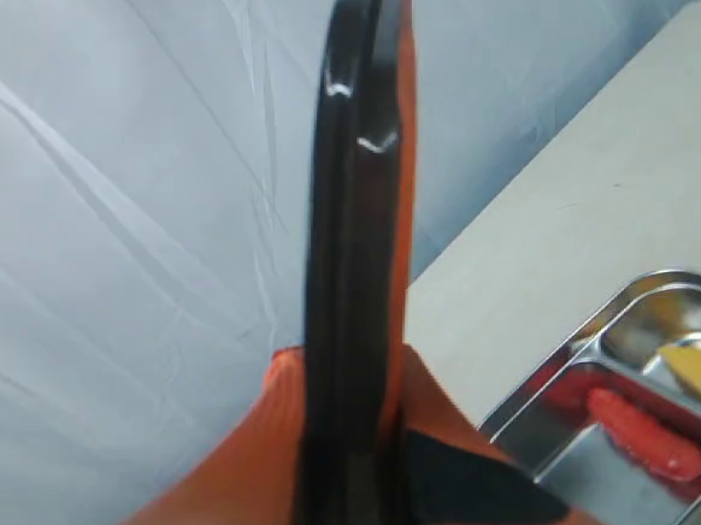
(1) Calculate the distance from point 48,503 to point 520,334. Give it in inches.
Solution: 21.1 inches
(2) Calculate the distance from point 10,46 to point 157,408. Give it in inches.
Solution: 16.2 inches
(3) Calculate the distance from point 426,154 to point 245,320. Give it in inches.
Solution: 12.6 inches
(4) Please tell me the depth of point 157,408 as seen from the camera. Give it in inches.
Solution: 27.4 inches
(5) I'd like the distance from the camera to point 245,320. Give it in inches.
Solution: 28.6 inches
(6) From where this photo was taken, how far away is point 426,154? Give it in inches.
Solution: 30.9 inches
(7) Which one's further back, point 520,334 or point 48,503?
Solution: point 48,503
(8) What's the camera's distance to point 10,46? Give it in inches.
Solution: 21.7 inches
